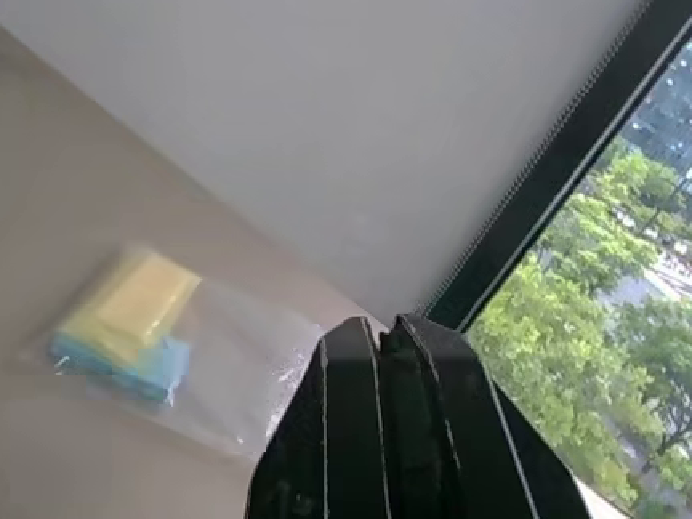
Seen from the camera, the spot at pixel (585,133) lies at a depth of 76.4 centimeters.
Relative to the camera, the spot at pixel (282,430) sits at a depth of 6.9 centimeters.
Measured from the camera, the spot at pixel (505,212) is 79.2 centimeters away.
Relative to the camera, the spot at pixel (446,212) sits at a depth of 81.4 centimeters.
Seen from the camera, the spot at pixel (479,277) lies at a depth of 80.9 centimeters.
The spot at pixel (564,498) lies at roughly 6.3 centimeters from the camera.
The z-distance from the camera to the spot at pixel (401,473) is 6.6 centimeters.
